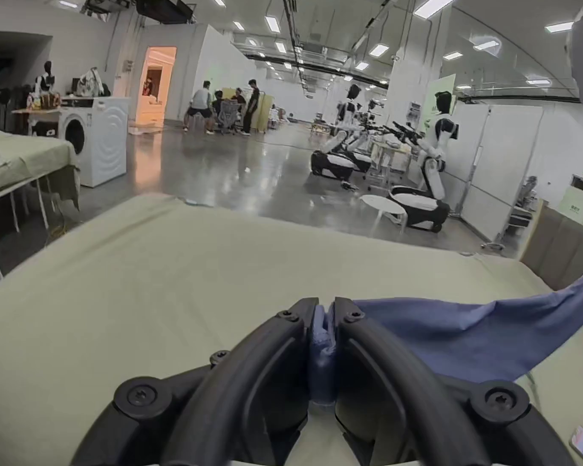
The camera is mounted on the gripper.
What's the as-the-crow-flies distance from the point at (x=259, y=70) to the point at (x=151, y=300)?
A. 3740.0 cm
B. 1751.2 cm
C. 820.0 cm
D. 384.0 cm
C
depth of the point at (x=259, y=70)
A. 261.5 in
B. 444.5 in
A
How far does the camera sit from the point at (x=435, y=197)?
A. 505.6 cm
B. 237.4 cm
B
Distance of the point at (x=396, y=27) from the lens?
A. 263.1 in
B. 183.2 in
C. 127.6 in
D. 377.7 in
B
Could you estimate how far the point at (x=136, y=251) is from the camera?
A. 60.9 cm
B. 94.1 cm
A
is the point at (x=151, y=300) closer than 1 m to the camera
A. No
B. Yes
B
